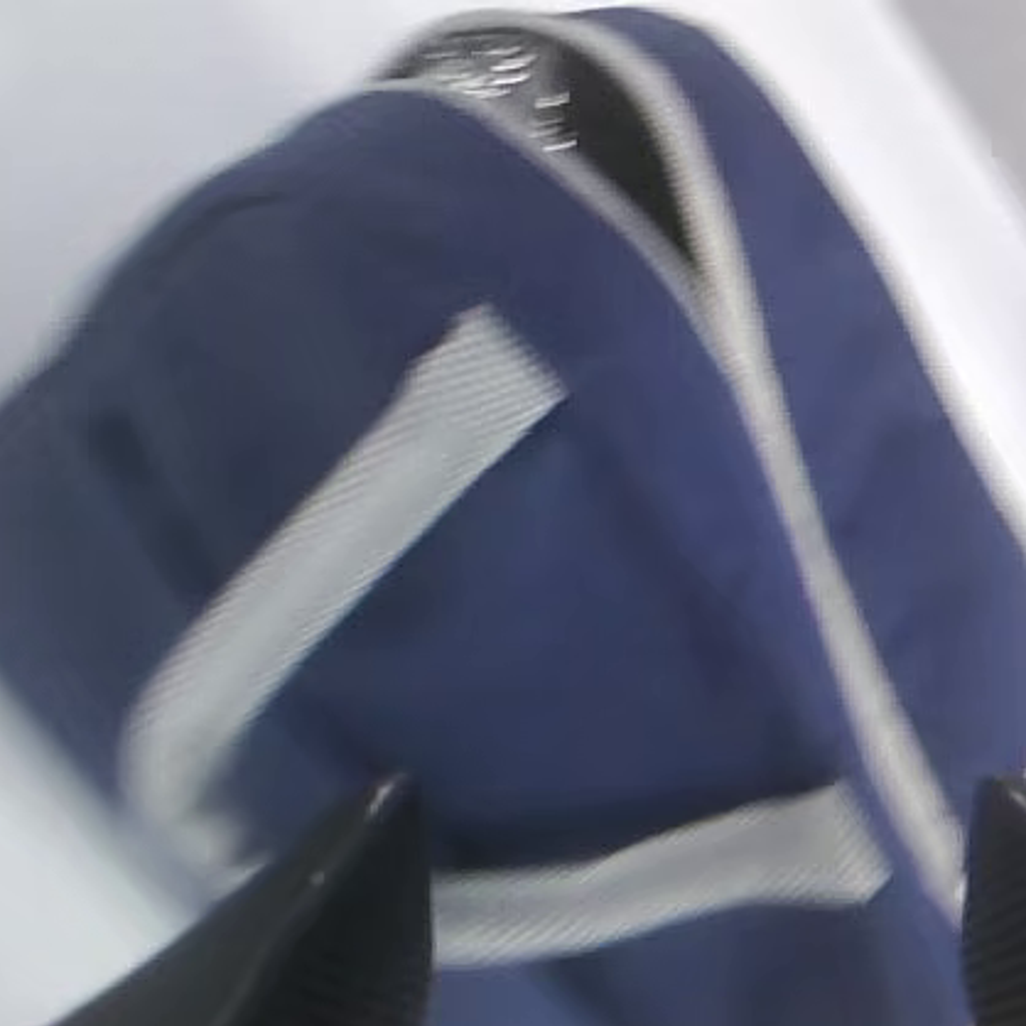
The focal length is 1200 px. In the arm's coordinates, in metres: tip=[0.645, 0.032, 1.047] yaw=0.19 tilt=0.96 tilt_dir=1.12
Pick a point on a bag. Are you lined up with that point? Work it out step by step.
Bag: at (499, 455)
Spot straight below the gripper: (27, 939)
Offset right in the image ≈ 0.005 m
Offset up in the image ≈ 0.064 m
Image right, in the arm's axes = (cos(yaw), sin(yaw)) = (cos(0.19), sin(0.19)) = (0.982, 0.189)
Image up, in the arm's axes = (-sin(yaw), cos(yaw)) = (-0.189, 0.982)
Move = offset right × image right + offset up × image up = 0.005 × (0.982, 0.189) + 0.064 × (-0.189, 0.982) = (-0.007, 0.064) m
Target = tip + move = (0.645, 0.032) + (-0.007, 0.064) = (0.638, 0.096) m
Length of the move = √((-0.007)² + 0.064²) = 0.064 m
Lined up (within 0.02 m)? 0.064 ≥ 0.02, so no
